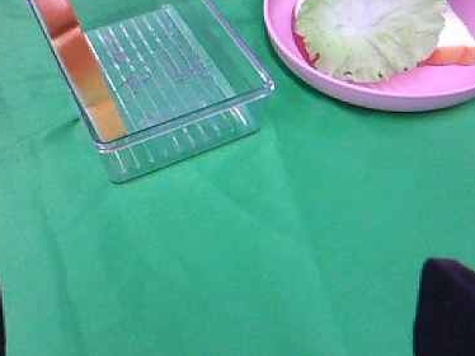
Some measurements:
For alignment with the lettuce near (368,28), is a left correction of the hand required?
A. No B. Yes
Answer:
A
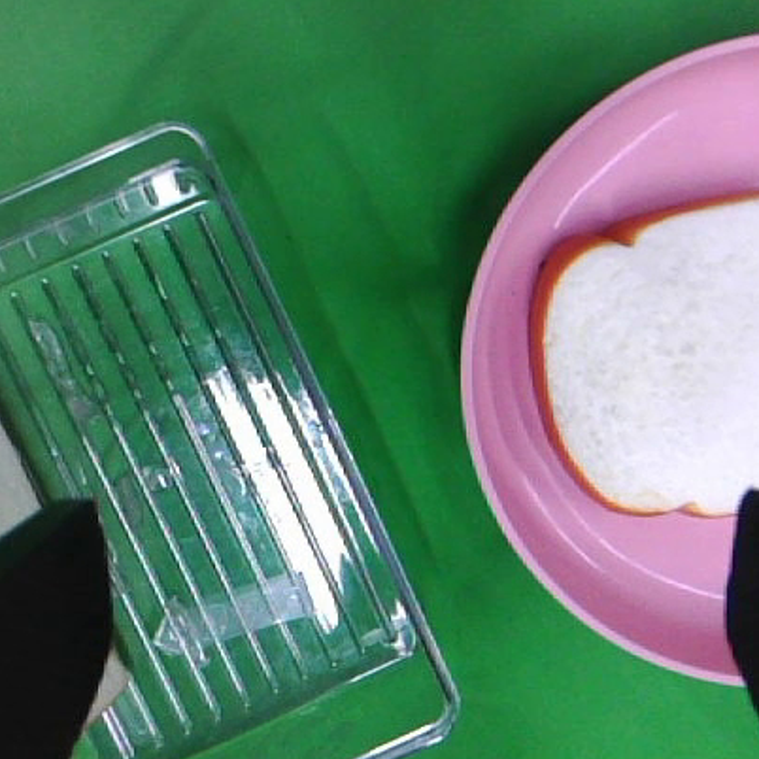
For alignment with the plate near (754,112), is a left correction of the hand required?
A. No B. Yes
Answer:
A
